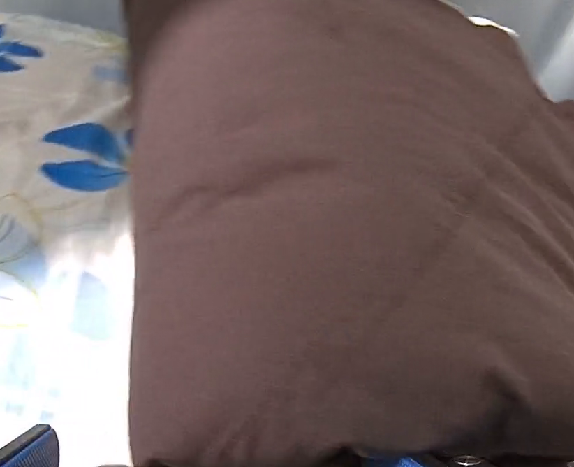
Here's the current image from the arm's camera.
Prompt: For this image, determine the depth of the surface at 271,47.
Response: Roughly 20.0 centimetres.

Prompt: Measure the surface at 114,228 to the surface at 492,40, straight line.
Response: The distance is about 25.8 centimetres.

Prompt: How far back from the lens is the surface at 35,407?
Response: Maybe 16.6 centimetres.

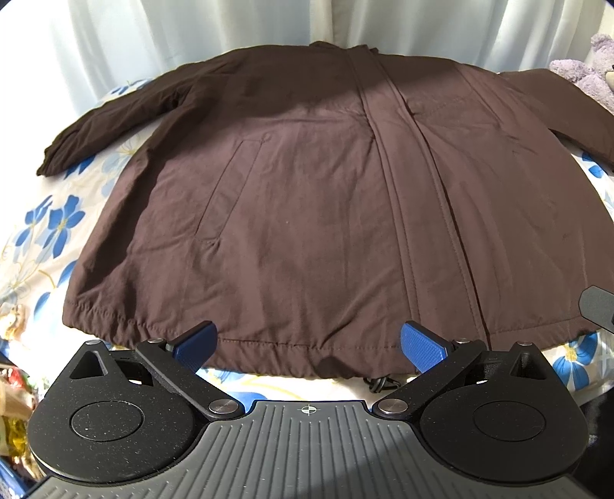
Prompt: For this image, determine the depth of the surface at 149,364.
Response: Roughly 7.6 centimetres.

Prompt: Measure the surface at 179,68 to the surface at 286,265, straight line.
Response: The distance is about 49.3 centimetres.

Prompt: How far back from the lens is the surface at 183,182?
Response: Maybe 26.6 centimetres.

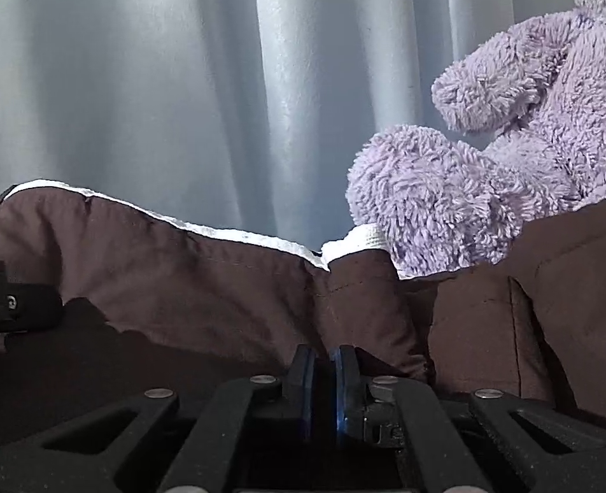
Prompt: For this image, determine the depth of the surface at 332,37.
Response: Roughly 41.2 centimetres.

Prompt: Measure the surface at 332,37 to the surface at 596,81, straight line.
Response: The distance is about 24.2 centimetres.

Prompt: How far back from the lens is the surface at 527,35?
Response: Maybe 30.8 centimetres.

